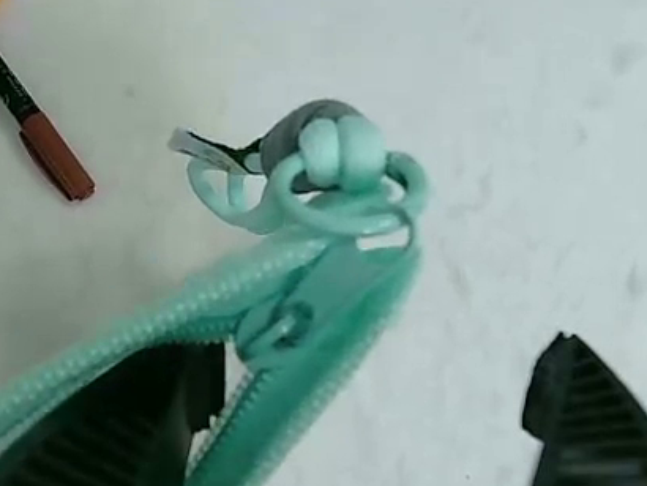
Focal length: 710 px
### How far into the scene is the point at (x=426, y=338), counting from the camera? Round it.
30 cm

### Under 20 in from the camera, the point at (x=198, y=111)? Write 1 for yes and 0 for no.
1

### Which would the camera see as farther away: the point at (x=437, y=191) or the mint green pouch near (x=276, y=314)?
The point at (x=437, y=191)

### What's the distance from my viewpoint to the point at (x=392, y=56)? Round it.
31 cm

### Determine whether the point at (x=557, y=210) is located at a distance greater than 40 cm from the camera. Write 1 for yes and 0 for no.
0

